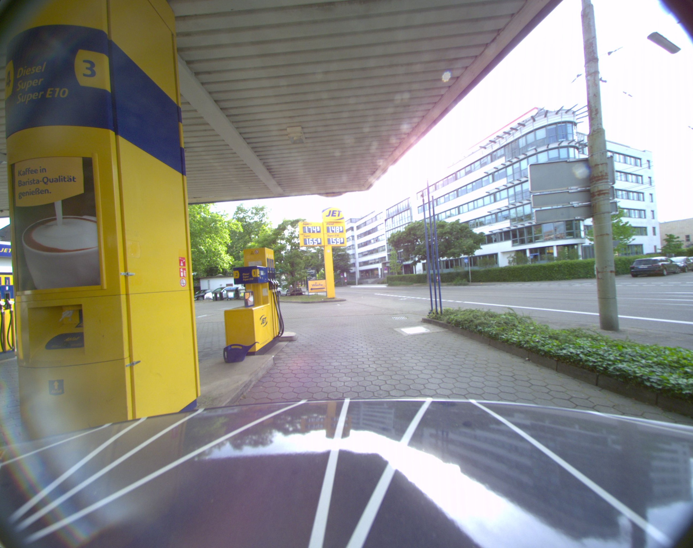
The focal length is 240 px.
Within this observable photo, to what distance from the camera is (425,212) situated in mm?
8379

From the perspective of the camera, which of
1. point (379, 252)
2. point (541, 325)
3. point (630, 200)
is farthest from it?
point (379, 252)

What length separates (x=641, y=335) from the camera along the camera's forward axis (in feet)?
19.8

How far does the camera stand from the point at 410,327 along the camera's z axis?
8.35 m

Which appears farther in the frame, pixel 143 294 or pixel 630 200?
pixel 630 200

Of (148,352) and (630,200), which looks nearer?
(148,352)

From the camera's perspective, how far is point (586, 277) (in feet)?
77.6

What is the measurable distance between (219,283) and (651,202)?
77766mm

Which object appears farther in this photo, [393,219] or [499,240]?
[393,219]

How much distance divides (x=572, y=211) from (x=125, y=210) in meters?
8.73

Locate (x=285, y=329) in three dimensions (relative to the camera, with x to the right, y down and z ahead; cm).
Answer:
(-231, 196, 904)

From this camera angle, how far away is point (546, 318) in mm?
8981

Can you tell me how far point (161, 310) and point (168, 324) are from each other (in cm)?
16

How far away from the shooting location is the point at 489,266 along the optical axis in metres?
37.2

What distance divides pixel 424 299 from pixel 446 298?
58.0 inches

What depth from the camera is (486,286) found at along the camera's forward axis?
80.4ft

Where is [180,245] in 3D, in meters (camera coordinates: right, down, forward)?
(-1.86, -0.34, 2.69)

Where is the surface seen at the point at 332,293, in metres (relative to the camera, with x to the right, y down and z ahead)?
(-1.35, 1.42, 20.82)

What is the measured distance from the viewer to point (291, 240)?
26.6 metres

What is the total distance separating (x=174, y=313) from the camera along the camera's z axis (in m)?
2.54

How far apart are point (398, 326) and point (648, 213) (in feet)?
215

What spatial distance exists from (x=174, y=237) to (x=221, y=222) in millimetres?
39328

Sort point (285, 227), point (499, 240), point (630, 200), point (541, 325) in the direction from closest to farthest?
point (541, 325), point (285, 227), point (499, 240), point (630, 200)
